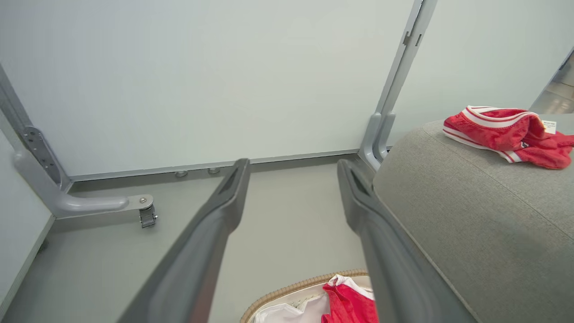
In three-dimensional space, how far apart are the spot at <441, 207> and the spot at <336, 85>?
42.5 cm
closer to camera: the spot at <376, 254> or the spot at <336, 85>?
The spot at <376, 254>
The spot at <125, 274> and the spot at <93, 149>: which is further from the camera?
The spot at <93, 149>
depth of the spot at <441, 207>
43.1 cm
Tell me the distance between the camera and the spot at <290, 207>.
67.7 cm
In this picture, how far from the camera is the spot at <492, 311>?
34.9 cm
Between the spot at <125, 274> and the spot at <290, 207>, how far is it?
43.9 cm
